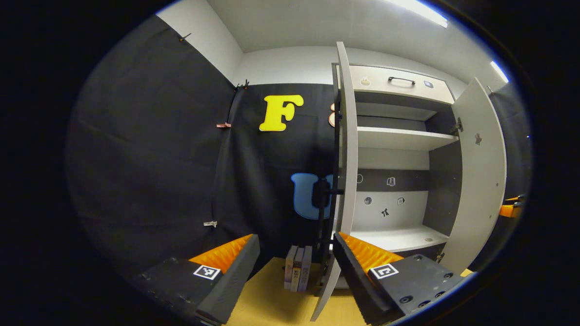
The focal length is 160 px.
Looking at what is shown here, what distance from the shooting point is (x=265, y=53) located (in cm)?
140.5

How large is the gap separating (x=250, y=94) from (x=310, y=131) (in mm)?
529

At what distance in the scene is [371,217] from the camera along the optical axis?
0.648 metres

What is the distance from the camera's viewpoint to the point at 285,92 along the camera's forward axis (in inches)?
35.55

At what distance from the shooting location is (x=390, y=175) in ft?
2.097

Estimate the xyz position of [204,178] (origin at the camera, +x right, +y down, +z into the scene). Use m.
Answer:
(-0.478, 0.096, 0.778)

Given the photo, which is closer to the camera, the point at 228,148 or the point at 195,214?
the point at 195,214

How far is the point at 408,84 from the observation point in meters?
0.398

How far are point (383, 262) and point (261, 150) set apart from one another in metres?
0.852

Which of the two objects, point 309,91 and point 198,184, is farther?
point 309,91

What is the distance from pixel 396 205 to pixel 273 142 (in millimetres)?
765

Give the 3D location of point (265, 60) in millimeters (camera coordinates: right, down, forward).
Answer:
(-294, -1312, 1384)

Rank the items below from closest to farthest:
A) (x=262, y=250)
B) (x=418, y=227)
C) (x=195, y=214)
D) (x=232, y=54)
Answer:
(x=418, y=227)
(x=195, y=214)
(x=262, y=250)
(x=232, y=54)

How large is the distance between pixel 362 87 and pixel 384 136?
21.6cm

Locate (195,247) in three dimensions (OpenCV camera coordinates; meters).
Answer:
(-0.534, 0.539, 0.635)

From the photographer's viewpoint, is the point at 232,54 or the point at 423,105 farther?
the point at 232,54

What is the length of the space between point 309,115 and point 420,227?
3.062ft

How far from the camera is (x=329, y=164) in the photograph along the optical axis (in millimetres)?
787

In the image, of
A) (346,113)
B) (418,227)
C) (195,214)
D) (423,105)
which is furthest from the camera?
(195,214)

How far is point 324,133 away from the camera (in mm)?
819

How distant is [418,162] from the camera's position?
593 millimetres

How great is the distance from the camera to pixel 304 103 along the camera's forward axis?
0.868 meters

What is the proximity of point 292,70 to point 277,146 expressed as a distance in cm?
99.0
